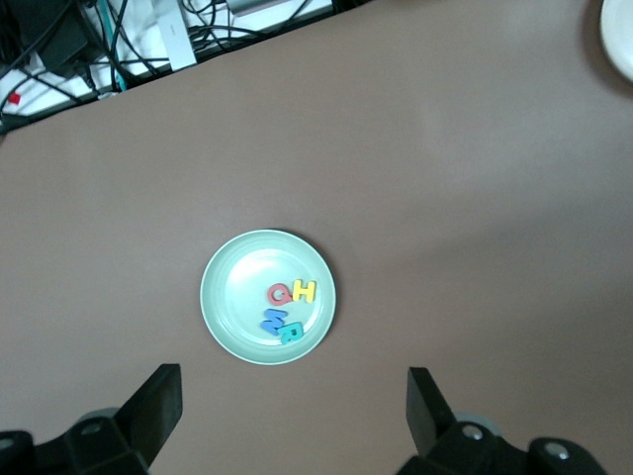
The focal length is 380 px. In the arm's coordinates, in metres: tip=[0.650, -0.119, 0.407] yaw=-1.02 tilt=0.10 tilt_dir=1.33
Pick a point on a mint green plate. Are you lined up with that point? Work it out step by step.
Mint green plate: at (260, 259)
Where the gripper would land: (332, 280)
Offset right in the image: about -0.108 m
Offset up in the image: about 0.030 m
Image right, in the arm's axes = (cos(yaw), sin(yaw)) = (cos(-1.02), sin(-1.02)) = (0.523, -0.852)
Image up, in the arm's axes = (-sin(yaw), cos(yaw)) = (0.852, 0.523)
Move = offset right * image right + offset up * image up = -0.108 * (0.523, -0.852) + 0.030 * (0.852, 0.523) = (-0.031, 0.108) m
Goal = tip + move = (0.650, -0.119) + (-0.031, 0.108) = (0.619, -0.011) m
Distance to move = sqrt((-0.031)^2 + 0.108^2) = 0.112 m
Lined up (within 0.02 m)? 0.112 >= 0.02, so no
